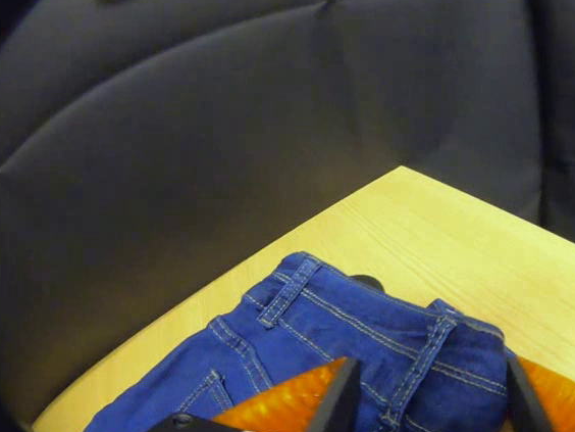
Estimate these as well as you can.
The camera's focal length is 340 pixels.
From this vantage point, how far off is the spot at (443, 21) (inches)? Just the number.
11.3
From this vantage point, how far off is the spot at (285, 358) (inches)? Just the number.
6.6
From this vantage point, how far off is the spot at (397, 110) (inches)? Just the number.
12.4
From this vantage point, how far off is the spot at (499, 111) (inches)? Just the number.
14.3
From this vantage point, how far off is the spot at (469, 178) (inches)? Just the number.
15.4
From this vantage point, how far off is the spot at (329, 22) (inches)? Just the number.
10.0
